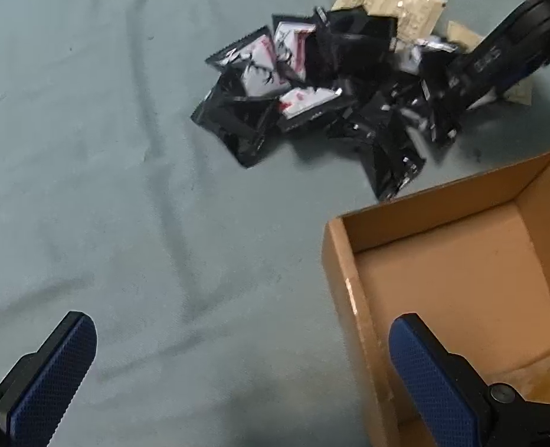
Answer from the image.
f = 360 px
Is there a blue-green bed sheet in view? Format: JSON
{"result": true}
Please verify whether the lens is less than 400 mm from the open cardboard box seen at (453, 196). Format: JSON
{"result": true}
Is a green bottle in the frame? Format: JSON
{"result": false}
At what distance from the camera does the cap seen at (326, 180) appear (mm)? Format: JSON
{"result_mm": null}
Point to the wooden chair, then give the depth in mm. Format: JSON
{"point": null, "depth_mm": null}
Quick check: how far is the point at (13, 176) from the point at (105, 212) (mm)? Format: JSON
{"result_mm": 114}
